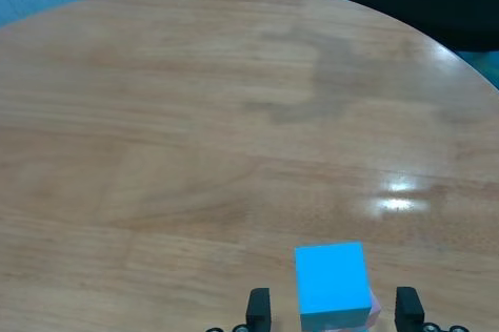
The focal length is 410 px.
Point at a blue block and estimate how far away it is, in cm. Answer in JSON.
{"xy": [332, 281], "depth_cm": 16.6}
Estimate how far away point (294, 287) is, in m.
0.267
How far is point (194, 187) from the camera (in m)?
0.308
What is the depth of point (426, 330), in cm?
14.9
